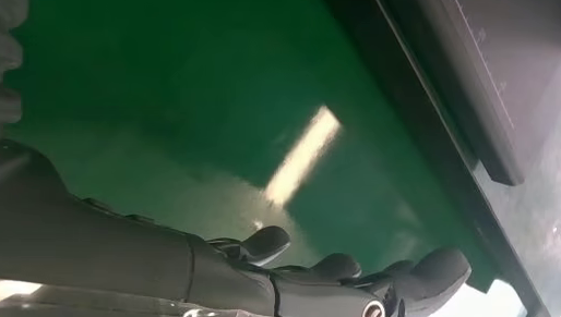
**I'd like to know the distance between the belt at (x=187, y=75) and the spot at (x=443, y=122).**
164mm.

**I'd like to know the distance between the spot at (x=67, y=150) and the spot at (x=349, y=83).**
173mm.

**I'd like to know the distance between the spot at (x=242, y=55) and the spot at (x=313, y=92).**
55mm.

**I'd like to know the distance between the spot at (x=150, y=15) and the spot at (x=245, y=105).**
71mm.

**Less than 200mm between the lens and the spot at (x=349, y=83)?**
No.

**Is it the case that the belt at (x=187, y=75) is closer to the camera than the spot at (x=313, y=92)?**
Yes.

